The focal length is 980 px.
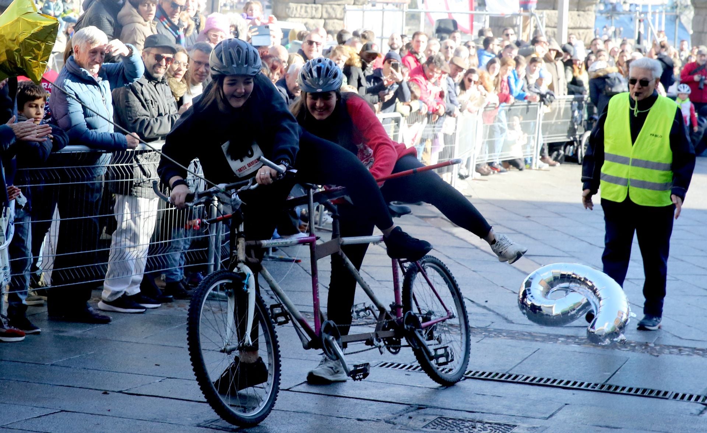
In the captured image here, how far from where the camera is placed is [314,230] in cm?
480

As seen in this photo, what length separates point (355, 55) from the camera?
1061 cm

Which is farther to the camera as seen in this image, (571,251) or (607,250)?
(571,251)

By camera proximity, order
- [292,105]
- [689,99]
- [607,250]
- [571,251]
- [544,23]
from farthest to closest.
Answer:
[544,23], [689,99], [571,251], [607,250], [292,105]

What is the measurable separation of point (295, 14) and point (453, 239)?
48.0ft

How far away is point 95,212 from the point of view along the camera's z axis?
20.2ft

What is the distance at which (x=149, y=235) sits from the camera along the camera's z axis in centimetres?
655

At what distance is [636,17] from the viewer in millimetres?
28594

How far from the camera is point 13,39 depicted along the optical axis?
4477mm

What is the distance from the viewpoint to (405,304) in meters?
5.25

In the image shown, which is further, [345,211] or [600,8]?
[600,8]

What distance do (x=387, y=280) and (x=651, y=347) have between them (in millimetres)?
2305

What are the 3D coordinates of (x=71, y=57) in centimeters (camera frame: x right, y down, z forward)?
(-186, -105, 648)

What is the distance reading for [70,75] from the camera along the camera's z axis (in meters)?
6.48

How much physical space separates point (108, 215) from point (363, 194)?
221 cm

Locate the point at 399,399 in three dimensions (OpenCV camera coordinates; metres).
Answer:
(0.23, 0.92, 4.92)

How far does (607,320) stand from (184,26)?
6093 mm

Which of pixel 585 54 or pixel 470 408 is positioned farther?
pixel 585 54

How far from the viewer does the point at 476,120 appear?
13273 mm

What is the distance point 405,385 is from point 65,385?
1.75 m

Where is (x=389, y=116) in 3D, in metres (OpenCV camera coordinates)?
(0.40, -1.10, 10.80)

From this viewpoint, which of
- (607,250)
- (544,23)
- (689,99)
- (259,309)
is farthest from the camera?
(544,23)

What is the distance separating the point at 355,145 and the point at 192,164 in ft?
6.14
